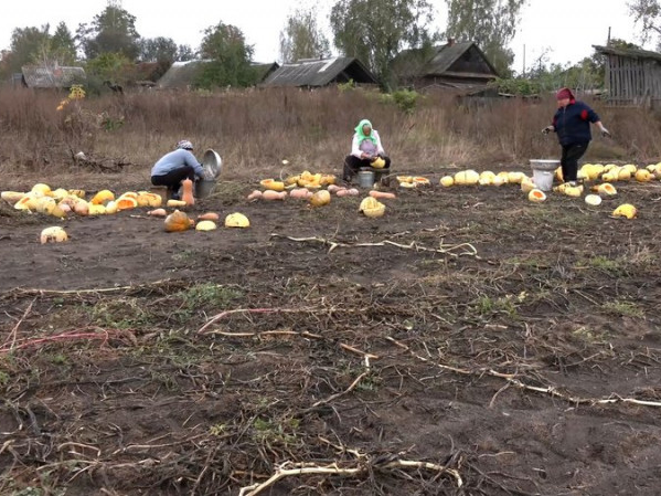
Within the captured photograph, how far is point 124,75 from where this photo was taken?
3069cm

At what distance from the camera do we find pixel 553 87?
1104 inches

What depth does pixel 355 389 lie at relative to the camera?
2.80 metres

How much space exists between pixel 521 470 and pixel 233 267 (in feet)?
9.78

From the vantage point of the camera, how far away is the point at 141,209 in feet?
25.6

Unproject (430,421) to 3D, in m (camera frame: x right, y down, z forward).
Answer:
(0.40, 0.68, 2.54)

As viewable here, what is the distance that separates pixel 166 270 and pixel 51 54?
23.7 meters

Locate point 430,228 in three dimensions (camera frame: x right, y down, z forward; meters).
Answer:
(0.99, -0.20, 6.37)

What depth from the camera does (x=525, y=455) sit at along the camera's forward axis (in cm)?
231

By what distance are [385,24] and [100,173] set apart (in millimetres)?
24864

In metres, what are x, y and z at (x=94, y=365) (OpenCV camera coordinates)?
(-1.10, 0.54, 3.09)

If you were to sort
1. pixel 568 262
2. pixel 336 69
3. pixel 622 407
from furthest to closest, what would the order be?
pixel 336 69
pixel 568 262
pixel 622 407

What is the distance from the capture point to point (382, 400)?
270cm

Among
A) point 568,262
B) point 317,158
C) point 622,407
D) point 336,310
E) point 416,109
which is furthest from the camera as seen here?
point 416,109

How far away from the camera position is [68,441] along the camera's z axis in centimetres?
242

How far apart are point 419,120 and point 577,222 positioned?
9967mm

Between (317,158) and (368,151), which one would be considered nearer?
(368,151)

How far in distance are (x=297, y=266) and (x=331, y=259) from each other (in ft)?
1.20

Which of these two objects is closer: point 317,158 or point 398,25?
point 317,158

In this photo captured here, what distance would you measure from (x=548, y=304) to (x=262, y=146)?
10849mm

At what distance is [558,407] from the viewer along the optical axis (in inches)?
104

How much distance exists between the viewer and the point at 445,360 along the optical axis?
3.07 meters
